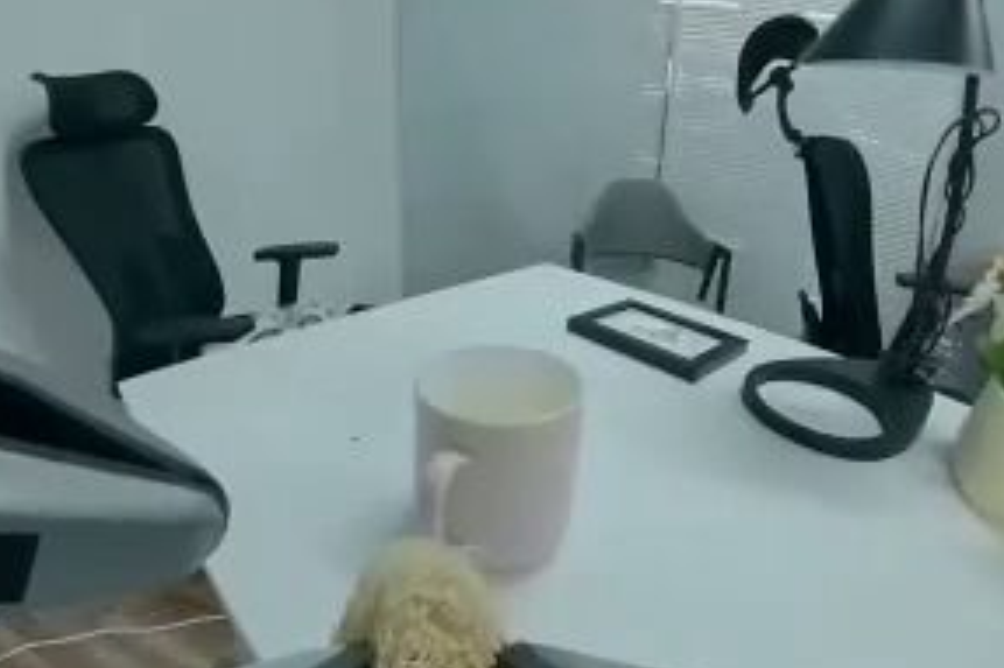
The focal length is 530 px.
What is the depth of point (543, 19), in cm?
173.6
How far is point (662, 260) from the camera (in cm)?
187.3
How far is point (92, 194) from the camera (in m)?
1.01
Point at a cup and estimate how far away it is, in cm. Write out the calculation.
Pixel: (522, 428)
Opposite edges: (418, 459), (578, 459)
Span in pixels = 578 − 418 = 160 px
True span ≈ 7.5 cm
Depth = focal length × true span ÷ span in pixels = 530 × 7.5 ÷ 160 = 24.8 cm
